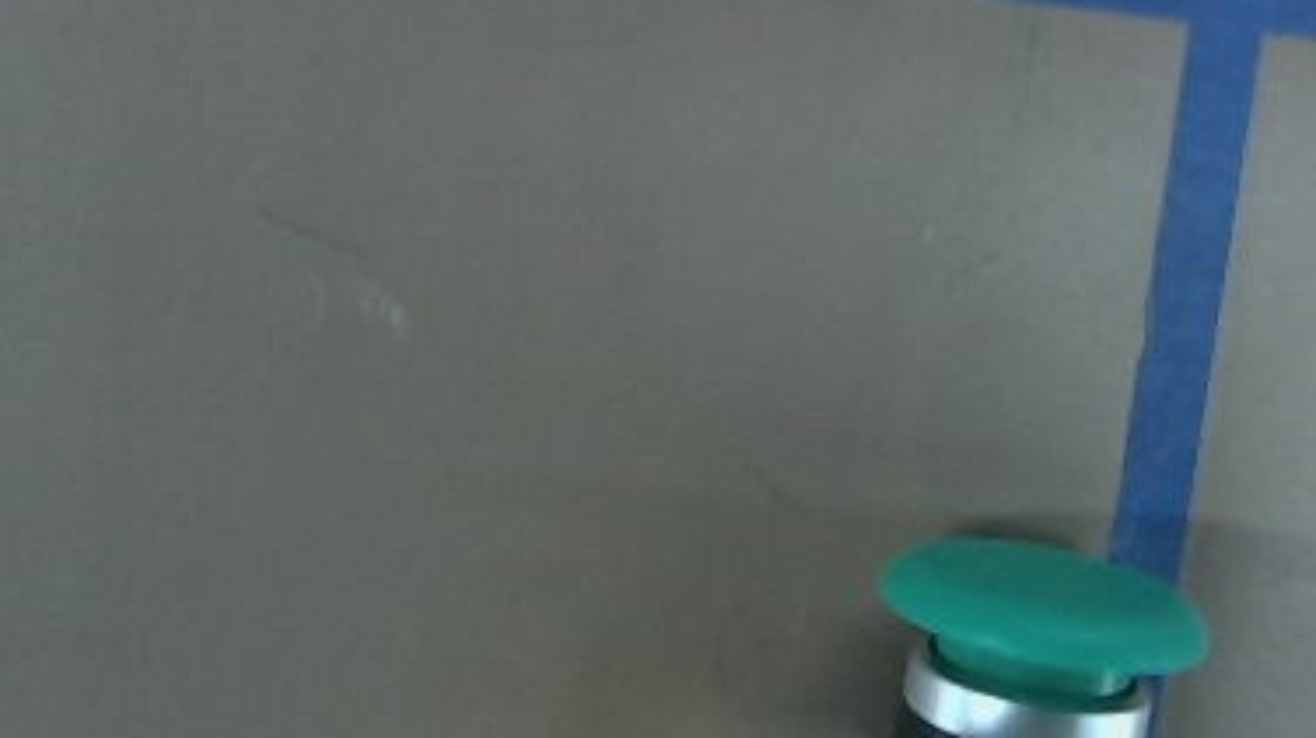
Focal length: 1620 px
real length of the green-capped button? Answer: 3.7 cm
